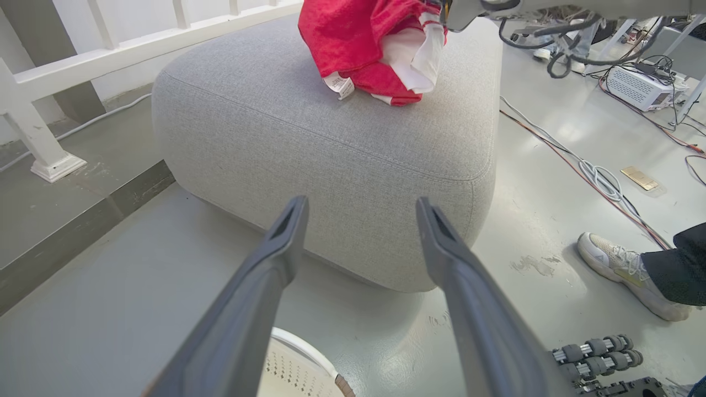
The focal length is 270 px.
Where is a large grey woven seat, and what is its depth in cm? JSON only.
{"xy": [331, 155], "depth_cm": 33.0}
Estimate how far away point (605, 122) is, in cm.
140.1
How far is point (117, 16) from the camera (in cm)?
68.7
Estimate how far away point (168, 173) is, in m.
0.617
